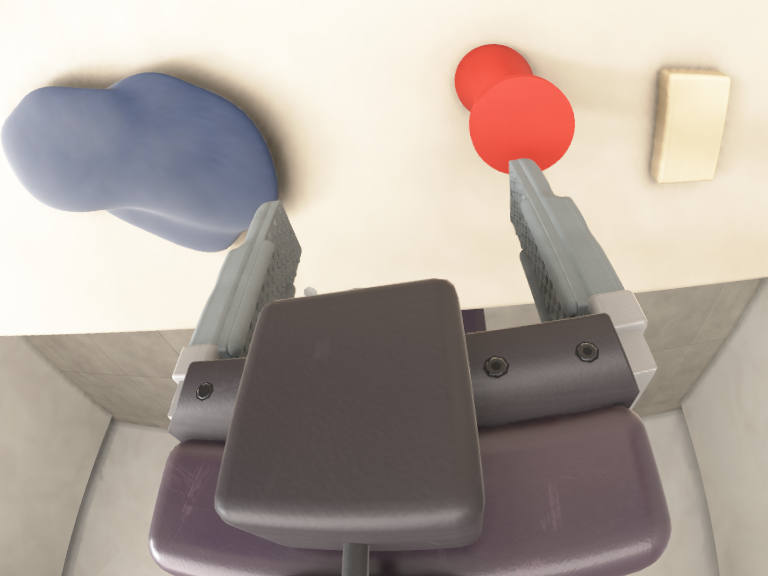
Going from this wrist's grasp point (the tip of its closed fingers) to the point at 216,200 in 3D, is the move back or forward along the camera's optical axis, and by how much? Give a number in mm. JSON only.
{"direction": "forward", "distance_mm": 116}

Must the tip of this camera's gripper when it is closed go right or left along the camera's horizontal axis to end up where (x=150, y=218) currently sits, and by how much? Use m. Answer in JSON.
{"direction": "left", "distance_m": 0.217}

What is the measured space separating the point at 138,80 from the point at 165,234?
0.155 m

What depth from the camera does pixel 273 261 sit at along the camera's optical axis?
139 millimetres

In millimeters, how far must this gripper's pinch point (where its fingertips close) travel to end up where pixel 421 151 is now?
129

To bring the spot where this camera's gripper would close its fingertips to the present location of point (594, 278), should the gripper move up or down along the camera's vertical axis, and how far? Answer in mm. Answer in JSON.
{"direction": "down", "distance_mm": 31}

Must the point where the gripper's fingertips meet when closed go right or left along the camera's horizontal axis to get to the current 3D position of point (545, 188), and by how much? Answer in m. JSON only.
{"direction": "right", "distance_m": 0.049}

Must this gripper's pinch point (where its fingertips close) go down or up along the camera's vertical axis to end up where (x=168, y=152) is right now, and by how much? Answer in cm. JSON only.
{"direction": "up", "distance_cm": 6.5}

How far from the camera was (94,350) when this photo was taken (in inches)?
81.70

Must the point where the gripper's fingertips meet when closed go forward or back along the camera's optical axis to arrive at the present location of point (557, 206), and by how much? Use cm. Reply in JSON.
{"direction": "back", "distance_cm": 4.4}

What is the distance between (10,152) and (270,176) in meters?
0.293

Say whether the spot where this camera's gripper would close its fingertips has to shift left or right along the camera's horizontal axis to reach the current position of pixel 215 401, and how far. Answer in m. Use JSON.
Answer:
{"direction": "left", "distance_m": 0.041}

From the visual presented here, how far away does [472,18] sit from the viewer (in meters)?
0.193

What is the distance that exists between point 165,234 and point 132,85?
0.151 m

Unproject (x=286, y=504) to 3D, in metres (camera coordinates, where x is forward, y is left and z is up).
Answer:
(0.037, 0.011, -0.023)

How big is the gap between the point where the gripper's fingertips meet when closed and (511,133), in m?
0.069

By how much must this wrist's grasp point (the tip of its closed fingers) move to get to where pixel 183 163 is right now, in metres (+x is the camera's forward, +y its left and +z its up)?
(0.092, 0.150, 0.057)

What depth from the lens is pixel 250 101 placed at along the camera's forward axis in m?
0.241

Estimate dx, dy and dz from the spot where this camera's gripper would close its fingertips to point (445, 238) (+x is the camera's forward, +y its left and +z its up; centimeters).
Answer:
(16.5, -4.6, 0.8)

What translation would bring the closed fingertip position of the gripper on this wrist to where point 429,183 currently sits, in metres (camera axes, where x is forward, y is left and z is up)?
(0.128, -0.028, 0.045)
